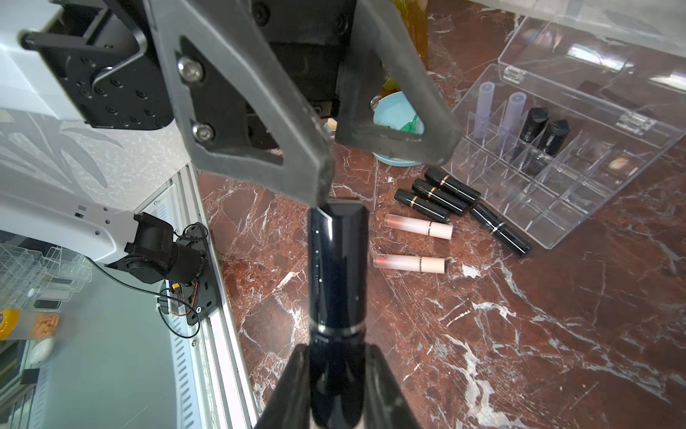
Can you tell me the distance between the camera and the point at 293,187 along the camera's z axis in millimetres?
73

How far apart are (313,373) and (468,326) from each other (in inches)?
10.64

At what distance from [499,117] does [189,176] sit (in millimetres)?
682

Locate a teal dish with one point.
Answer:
(397, 115)

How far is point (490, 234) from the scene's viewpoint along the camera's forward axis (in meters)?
0.311

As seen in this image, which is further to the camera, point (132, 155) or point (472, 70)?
point (132, 155)

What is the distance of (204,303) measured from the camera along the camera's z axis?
435 mm

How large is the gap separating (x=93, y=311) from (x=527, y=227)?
87.2cm

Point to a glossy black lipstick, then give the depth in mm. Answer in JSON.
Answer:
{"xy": [336, 275], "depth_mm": 73}

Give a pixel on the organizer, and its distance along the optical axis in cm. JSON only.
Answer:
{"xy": [553, 243], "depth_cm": 28.1}

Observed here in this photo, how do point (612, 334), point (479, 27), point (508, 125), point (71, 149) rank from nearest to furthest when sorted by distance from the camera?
point (612, 334), point (508, 125), point (479, 27), point (71, 149)

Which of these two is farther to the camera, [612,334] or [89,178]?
[89,178]

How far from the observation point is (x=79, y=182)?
58.2 centimetres

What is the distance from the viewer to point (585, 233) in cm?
27.4

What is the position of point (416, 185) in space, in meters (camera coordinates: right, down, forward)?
(0.122, -0.042, 0.358)

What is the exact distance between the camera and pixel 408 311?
1.023ft

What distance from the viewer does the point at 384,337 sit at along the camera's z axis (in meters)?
0.311

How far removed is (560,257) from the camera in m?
0.274

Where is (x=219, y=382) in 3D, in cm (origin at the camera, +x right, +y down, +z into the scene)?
(-17.9, 24.0, 37.3)

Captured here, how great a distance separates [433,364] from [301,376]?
10.46 inches
